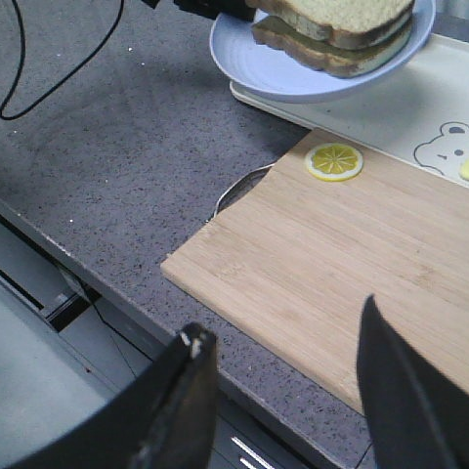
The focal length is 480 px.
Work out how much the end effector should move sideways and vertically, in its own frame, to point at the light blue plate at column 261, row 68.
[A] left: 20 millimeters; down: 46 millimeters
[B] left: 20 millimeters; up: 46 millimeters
B

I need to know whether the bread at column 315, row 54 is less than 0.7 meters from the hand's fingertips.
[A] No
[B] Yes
B

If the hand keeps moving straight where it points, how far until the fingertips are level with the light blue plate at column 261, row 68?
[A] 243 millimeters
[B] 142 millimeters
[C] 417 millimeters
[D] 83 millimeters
C

